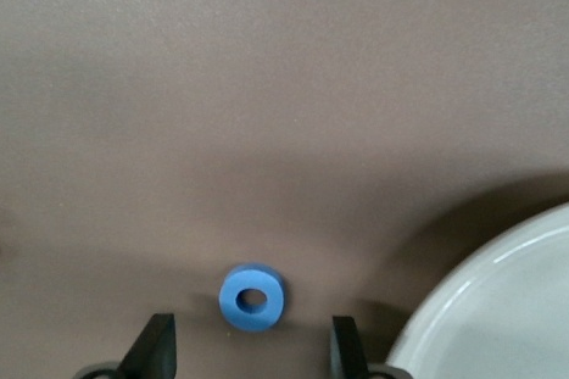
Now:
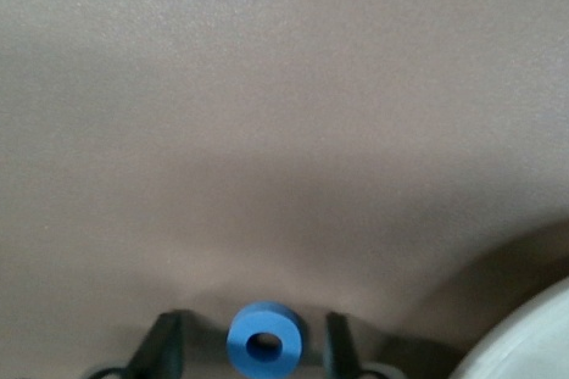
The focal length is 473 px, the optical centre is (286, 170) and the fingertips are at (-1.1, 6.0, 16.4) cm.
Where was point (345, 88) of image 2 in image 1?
[313, 76]
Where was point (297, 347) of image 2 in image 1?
[280, 300]
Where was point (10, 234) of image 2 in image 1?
[30, 212]
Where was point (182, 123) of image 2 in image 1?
[174, 111]
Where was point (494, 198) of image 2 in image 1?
[445, 166]
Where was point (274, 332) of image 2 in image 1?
[260, 287]
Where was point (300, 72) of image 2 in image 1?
[273, 63]
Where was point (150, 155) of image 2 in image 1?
[148, 139]
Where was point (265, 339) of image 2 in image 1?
[252, 294]
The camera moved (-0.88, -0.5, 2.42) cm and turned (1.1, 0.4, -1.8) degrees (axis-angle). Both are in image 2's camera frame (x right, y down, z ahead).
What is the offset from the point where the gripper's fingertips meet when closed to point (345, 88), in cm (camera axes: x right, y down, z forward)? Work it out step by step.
Match in image 1: (313, 76)
Lens distortion: small
With the camera's turn undone = (313, 76) rotated by (-1.1, -0.4, 1.8) degrees = (312, 86)
Disparity in x = 312 − 345 = -33 px
Pixels from centre = 312 − 286 = 26 px
Depth = (focal length × move right − pixels from centre × move ahead) ÷ disparity = (473 × (-0.88) − 26 × 2.42) ÷ (-33) = (-416.24 − 62.92) ÷ (-33) = -479.16 ÷ (-33) = 14.5 cm
Right of the camera = (x − centre x) × depth ÷ focal length = (345 − 286) × 14.5 ÷ 473 = 1.8 cm
Down from the camera = (y − centre y) × depth ÷ focal length = (88 − 170) × 14.5 ÷ 473 = -2.5 cm
From the fingertips = (right, down, depth) − fingertips = (1.8, -2.5, 14.5) − (-1.1, 6.0, 16.4) = (2.9, -8.5, -1.9) cm
If I closed now, would that point be between the fingertips? no
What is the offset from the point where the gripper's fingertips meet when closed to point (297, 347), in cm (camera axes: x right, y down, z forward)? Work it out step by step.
Match in image 1: (280, 300)
Lens distortion: small
With the camera's turn undone = (280, 300) rotated by (-1.1, -0.4, 1.8) degrees = (272, 310)
Disparity in y = 310 − 347 = -37 px
Pixels from centre = 310 − 170 = 140 px
Depth = (focal length × move down − pixels from centre × move ahead) ÷ disparity = (473 × (-0.5) − 140 × 2.42) ÷ (-37) = (-236.5 − 338.8) ÷ (-37) = -575.3 ÷ (-37) = 15.5 cm
Right of the camera = (x − centre x) × depth ÷ focal length = (297 − 286) × 15.5 ÷ 473 = 0.4 cm
Down from the camera = (y − centre y) × depth ÷ focal length = (347 − 170) × 15.5 ÷ 473 = 5.8 cm
From the fingertips = (right, down, depth) − fingertips = (0.4, 5.8, 15.5) − (-1.1, 6.0, 16.4) = (1.5, -0.2, -0.9) cm
If I closed now, would that point be between the fingertips? yes
